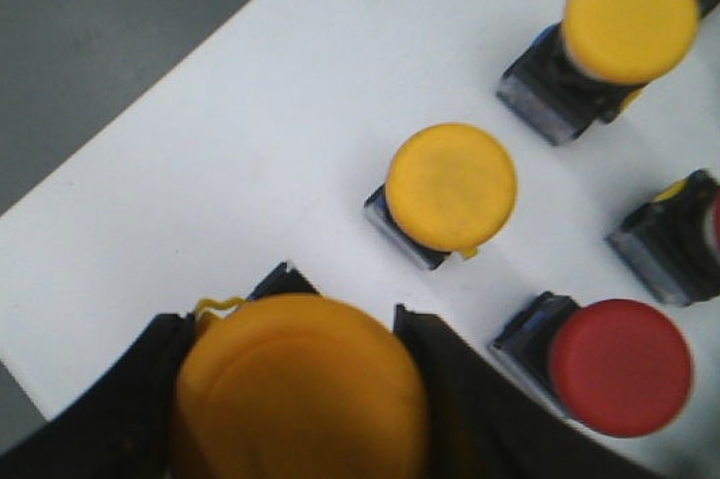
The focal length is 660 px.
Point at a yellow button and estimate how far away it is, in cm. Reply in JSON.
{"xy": [632, 12], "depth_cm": 19.8}
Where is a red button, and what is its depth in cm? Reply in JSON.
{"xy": [620, 357], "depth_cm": 18.5}
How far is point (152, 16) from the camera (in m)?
1.091
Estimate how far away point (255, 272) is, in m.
0.271
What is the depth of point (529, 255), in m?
0.265
